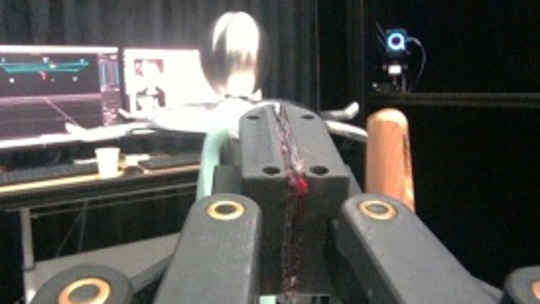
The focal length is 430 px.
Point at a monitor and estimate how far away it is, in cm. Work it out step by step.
Position in the image: (26, 89)
Edges: (27, 46), (27, 145)
Apparent size = 145 − 46 = 99 px
True size ≈ 34.2 cm
Distance = focal length × true size / apparent size = 430 × 34.2 / 99 = 148.5 cm
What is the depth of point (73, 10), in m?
1.96
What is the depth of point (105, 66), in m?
1.62
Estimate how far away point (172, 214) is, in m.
2.11
